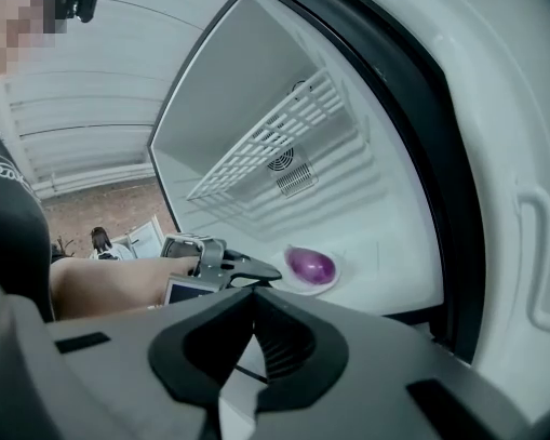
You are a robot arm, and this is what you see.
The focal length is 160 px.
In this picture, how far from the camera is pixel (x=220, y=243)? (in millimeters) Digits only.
220

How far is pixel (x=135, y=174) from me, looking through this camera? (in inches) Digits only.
84.9

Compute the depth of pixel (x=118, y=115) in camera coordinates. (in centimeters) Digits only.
130.1

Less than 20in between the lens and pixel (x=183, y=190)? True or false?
True

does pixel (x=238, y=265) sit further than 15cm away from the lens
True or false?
True

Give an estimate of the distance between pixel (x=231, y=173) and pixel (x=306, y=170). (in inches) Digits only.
6.5

